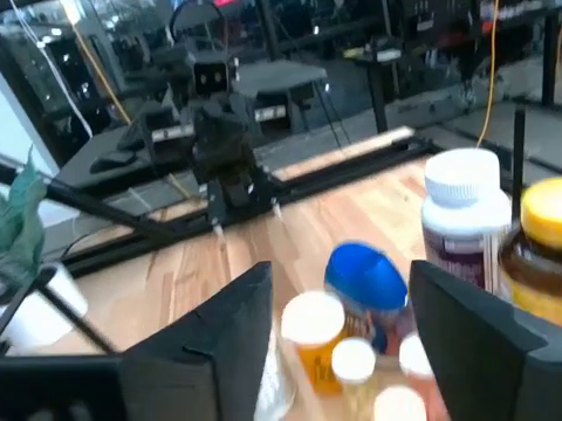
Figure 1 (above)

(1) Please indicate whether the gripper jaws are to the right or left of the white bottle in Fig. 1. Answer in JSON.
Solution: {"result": "left"}
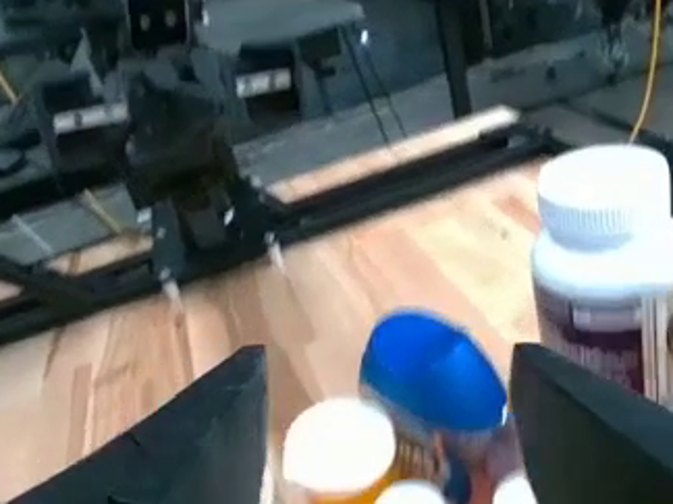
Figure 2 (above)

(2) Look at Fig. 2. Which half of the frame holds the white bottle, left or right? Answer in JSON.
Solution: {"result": "right"}
